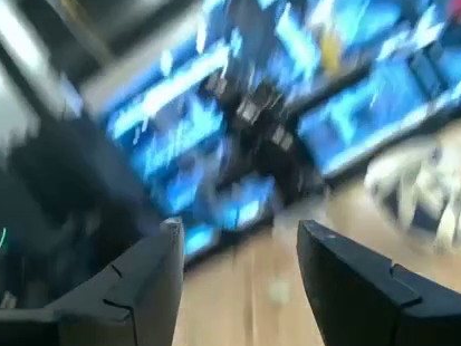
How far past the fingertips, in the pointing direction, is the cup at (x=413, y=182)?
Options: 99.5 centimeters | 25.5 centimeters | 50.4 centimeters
25.5 centimeters
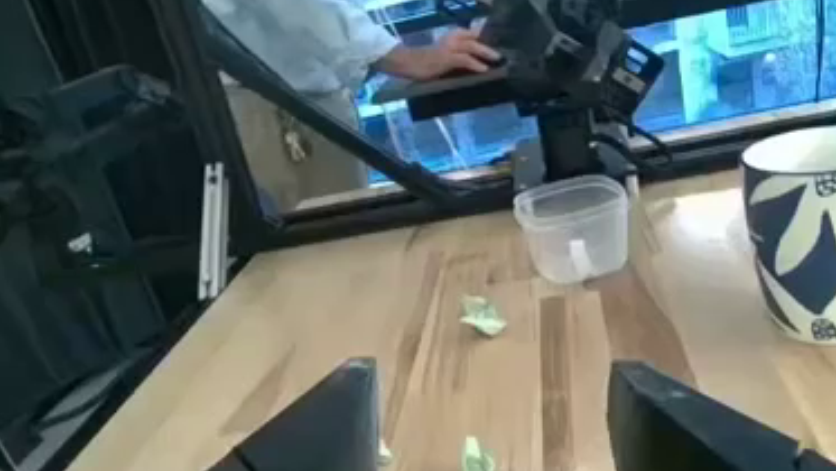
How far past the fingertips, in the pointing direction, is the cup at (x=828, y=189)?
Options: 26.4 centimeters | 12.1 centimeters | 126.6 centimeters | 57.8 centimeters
26.4 centimeters
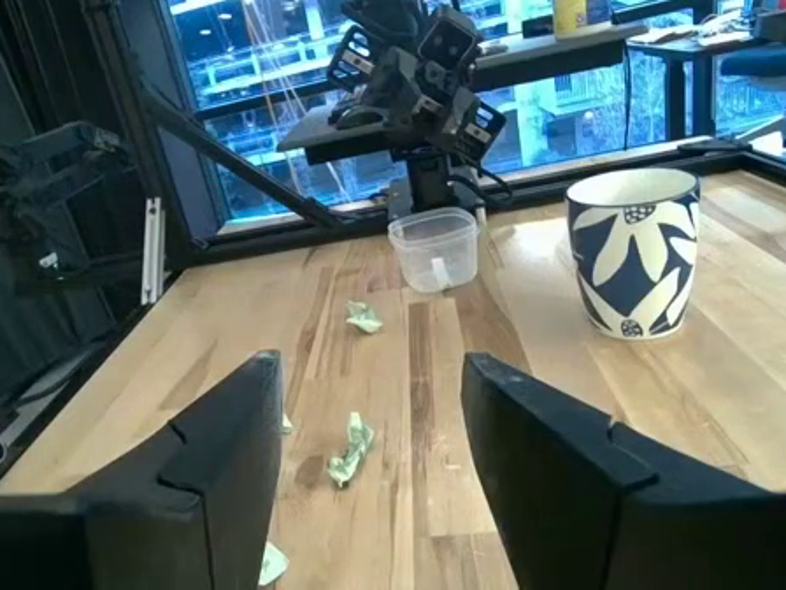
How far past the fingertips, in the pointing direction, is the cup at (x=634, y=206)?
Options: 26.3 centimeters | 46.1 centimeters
26.3 centimeters
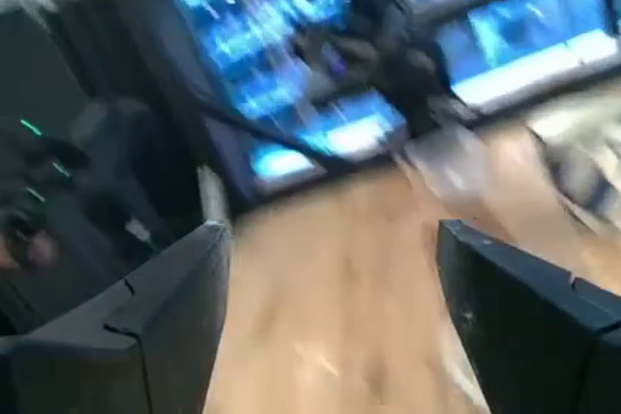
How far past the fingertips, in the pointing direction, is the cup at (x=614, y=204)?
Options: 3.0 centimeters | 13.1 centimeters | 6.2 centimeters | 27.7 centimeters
27.7 centimeters
